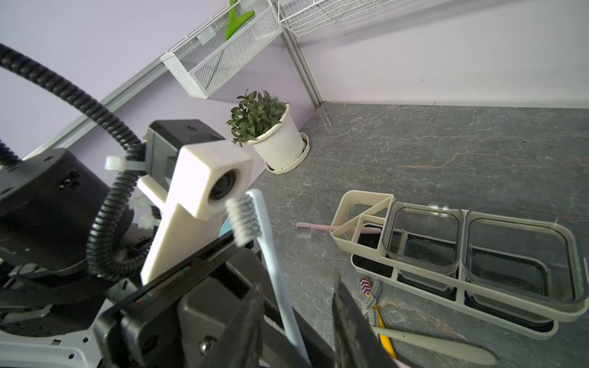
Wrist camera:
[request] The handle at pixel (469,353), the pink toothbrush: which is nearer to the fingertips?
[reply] The handle.
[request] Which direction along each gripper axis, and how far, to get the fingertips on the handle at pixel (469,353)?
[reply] Right 19.9 cm, down 18.7 cm and forward 6.8 cm.
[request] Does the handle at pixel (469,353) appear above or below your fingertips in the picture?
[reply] Below.
